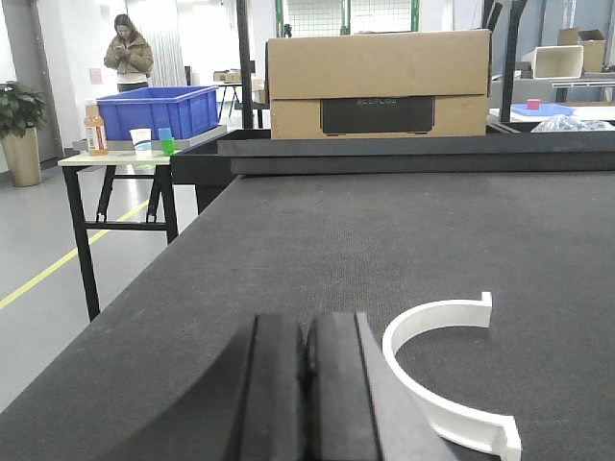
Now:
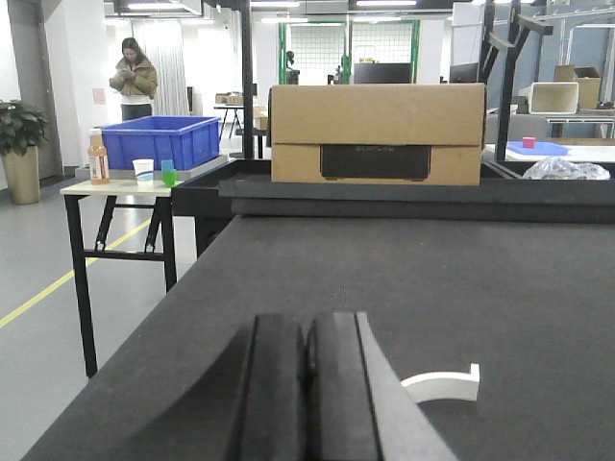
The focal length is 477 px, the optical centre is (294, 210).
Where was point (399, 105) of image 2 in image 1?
[400, 54]
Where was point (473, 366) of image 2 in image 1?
[484, 293]
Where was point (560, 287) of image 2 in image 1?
[571, 227]
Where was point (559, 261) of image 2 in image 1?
[569, 204]
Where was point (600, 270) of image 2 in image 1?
[611, 210]
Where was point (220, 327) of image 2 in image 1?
[221, 272]
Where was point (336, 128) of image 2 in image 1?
[336, 81]
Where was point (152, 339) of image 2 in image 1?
[152, 285]
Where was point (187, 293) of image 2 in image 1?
[187, 244]
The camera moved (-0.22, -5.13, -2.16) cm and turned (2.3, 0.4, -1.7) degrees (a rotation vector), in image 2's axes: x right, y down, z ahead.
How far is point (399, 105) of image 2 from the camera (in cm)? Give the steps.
In image 1: (400, 54)
Lens distortion: small
With the camera's turn undone = (400, 54) rotated by (-2.3, -0.4, 1.7) degrees = (399, 78)
Parallax in y = 78 - 105 = -27 px
Pixels from centre = 78 - 210 = -132 px
Depth = (focal length · move down - pixels from centre · move ahead) / parallax = (477 · (-5.13) - (-132) · (-2.16)) / (-27) = (-2447.01 - 285.12) / (-27) = -2732.13 / (-27) = 101.2 cm
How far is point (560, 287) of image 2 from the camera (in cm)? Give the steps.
In image 1: (571, 227)
Lens distortion: small
With the camera's turn undone = (571, 227) rotated by (-2.3, -0.4, 1.7) degrees = (566, 254)
Parallax in y = 254 - 287 = -33 px
Pixels from centre = 254 - 210 = 44 px
Depth = (focal length · move down - pixels from centre · move ahead) / parallax = (477 · (-5.13) - 44 · (-2.16)) / (-33) = (-2447.01 - (-95.04)) / (-33) = -2351.97 / (-33) = 71.3 cm
